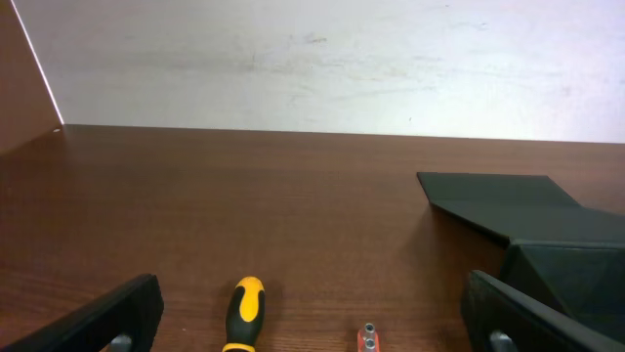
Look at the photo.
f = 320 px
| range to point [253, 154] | 542 mm |
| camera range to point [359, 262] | 335 mm |
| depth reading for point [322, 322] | 274 mm |
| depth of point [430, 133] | 618 mm |
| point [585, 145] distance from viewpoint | 601 mm |
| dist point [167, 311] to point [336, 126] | 439 mm |
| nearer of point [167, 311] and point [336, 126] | point [167, 311] |
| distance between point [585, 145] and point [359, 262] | 563 mm |
